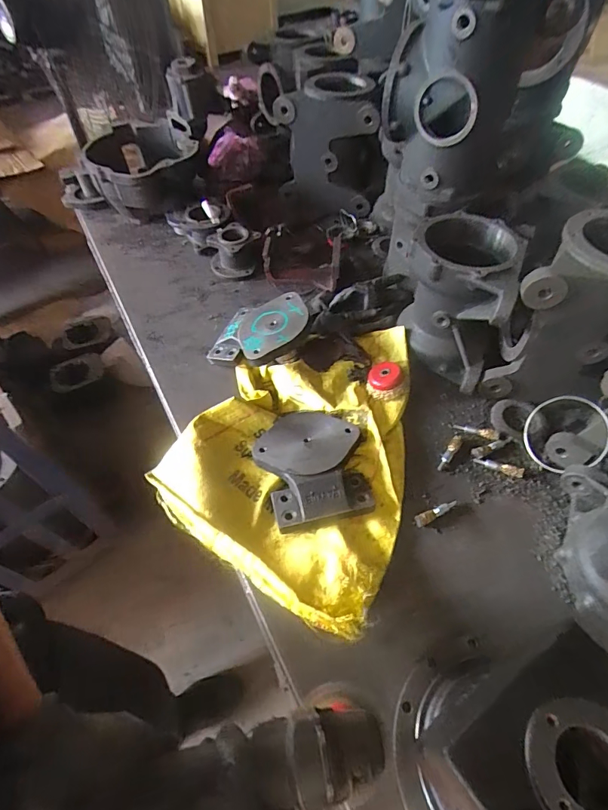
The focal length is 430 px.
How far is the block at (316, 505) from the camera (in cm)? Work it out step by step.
Opposite edges: (273, 511), (370, 487)
Actual size ≈ 14.7 cm
Size in pixels = √((370 - 273)² + (511 - 487)²) = 100 px
Distance = focal length × actual size / size in pixels = 430 × 14.7 / 100 = 63.2 cm
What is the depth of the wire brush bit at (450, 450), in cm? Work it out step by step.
Opposite edges: (461, 435), (439, 471)
Actual size ≈ 6.9 cm
Size in pixels = √((461 - 439)² + (471 - 435)²) = 42 px
Distance = focal length × actual size / size in pixels = 430 × 6.9 / 42 = 70.6 cm
